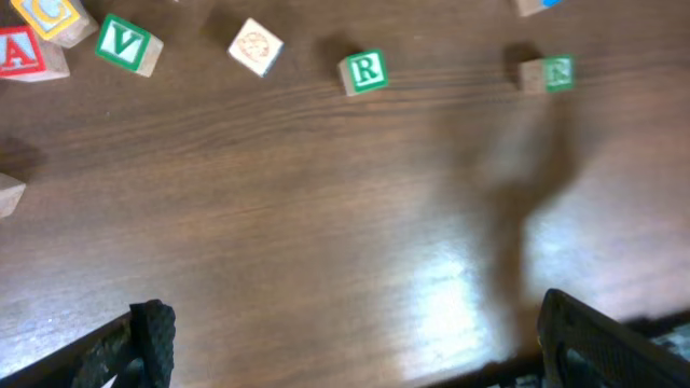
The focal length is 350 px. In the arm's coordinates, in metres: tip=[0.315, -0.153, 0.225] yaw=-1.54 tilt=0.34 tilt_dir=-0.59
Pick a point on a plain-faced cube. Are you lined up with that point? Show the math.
Plain-faced cube: at (254, 49)
Spot straight below the gripper: (294, 184)
Error right in the image ≈ -0.029 m
Error up in the image ≈ 0.110 m
Image right, in the arm's axes = (cos(yaw), sin(yaw)) = (cos(-1.54), sin(-1.54)) = (0.031, -1.000)
Image up, in the arm's axes = (-sin(yaw), cos(yaw)) = (1.000, 0.031)
Move = error right · image right + error up · image up = -0.029 · (0.031, -1.000) + 0.110 · (1.000, 0.031) = (0.109, 0.032) m
New position = tip + move = (0.315, -0.153) + (0.109, 0.032) = (0.424, -0.121) m
Length of the move = √(0.109² + 0.032²) = 0.114 m
Lined up (within 0.02 m)? 0.114 ≥ 0.02, so no
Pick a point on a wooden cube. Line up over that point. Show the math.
Wooden cube: at (32, 58)
Spot straight below the gripper: (294, 184)
Error right in the image ≈ -0.178 m
Error up in the image ≈ 0.098 m
Image right, in the arm's axes = (cos(yaw), sin(yaw)) = (cos(-1.54), sin(-1.54)) = (0.031, -1.000)
Image up, in the arm's axes = (-sin(yaw), cos(yaw)) = (1.000, 0.031)
Move = error right · image right + error up · image up = -0.178 · (0.031, -1.000) + 0.098 · (1.000, 0.031) = (0.092, 0.181) m
New position = tip + move = (0.315, -0.153) + (0.092, 0.181) = (0.407, 0.028) m
Length of the move = √(0.092² + 0.181²) = 0.203 m
Lined up already (within 0.02 m)? 0.203 ≥ 0.02, so no
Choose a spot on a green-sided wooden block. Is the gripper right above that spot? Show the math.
Green-sided wooden block: at (127, 47)
Spot straight below the gripper: (294, 184)
Error right in the image ≈ -0.118 m
Error up in the image ≈ 0.108 m
Image right, in the arm's axes = (cos(yaw), sin(yaw)) = (cos(-1.54), sin(-1.54)) = (0.031, -1.000)
Image up, in the arm's axes = (-sin(yaw), cos(yaw)) = (1.000, 0.031)
Move = error right · image right + error up · image up = -0.118 · (0.031, -1.000) + 0.108 · (1.000, 0.031) = (0.104, 0.121) m
New position = tip + move = (0.315, -0.153) + (0.104, 0.121) = (0.419, -0.032) m
Length of the move = √(0.104² + 0.121²) = 0.160 m
Lined up (within 0.02 m)? 0.160 ≥ 0.02, so no
